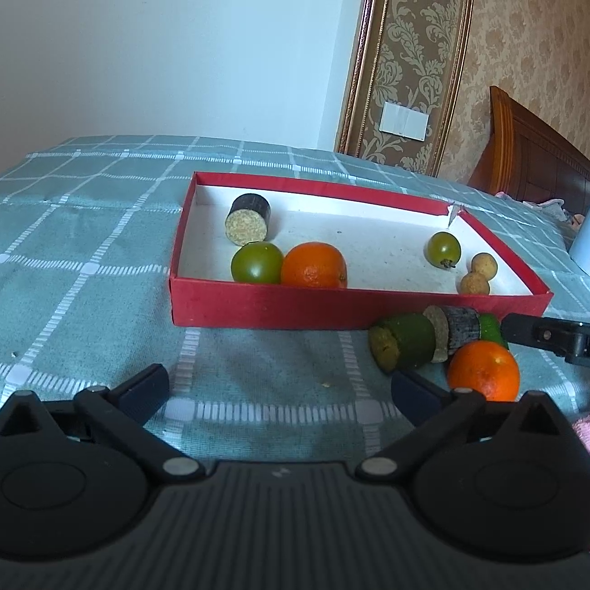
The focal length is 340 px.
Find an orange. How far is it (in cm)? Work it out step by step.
Location: (312, 271)
Endpoints: (282, 263), (345, 266)
Apparent size = √((345 − 282)² + (266 − 263)²) = 63 px
Real size ≈ 3.7 cm
Distance = focal length × real size / apparent size = 340 × 3.7 / 63 = 20.0 cm
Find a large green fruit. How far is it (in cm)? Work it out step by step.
Location: (257, 263)
Endpoints: (232, 260), (282, 264)
Apparent size = √((282 − 232)² + (264 − 260)²) = 50 px
Real size ≈ 3.1 cm
Distance = focal length × real size / apparent size = 340 × 3.1 / 50 = 21.1 cm
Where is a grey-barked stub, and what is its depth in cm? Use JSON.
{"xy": [455, 326], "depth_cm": 17.7}
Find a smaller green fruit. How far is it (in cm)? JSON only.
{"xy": [443, 248], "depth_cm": 28.5}
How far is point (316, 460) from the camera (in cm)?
13.1
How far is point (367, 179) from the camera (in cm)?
51.1
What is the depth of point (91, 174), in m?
0.375
